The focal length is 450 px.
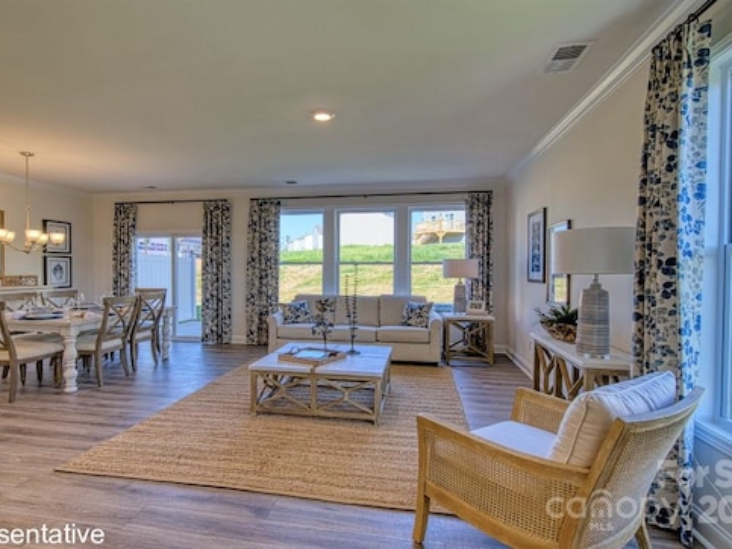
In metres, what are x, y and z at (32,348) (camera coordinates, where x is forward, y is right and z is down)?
(4.16, -3.28, 0.72)

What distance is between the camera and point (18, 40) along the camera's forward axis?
2.32 meters

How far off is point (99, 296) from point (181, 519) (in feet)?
21.8

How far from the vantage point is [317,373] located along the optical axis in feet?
12.0

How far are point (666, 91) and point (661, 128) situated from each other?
174 millimetres

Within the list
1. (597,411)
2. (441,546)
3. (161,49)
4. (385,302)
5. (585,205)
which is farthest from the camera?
(385,302)

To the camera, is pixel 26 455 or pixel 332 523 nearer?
pixel 332 523

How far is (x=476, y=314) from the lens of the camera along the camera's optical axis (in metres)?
6.20

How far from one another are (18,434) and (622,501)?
3787mm

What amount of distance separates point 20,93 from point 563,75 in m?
3.78

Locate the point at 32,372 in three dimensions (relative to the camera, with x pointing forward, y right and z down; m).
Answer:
(5.00, -3.95, 1.16)

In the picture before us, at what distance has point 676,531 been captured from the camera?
226 cm

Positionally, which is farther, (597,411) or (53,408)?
(53,408)

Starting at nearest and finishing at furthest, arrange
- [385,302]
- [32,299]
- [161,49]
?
[161,49]
[32,299]
[385,302]

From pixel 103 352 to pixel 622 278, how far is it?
15.8ft

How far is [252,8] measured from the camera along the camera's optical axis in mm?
2129

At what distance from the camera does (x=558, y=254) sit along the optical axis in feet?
8.96

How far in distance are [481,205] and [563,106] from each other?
302 centimetres

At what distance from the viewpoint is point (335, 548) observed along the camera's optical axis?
6.63 ft

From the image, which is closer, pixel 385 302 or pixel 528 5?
pixel 528 5

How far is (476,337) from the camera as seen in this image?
258 inches

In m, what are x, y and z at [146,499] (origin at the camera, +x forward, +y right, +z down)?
(2.34, -1.19, 1.22)

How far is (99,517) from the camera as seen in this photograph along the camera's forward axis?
84.7 inches
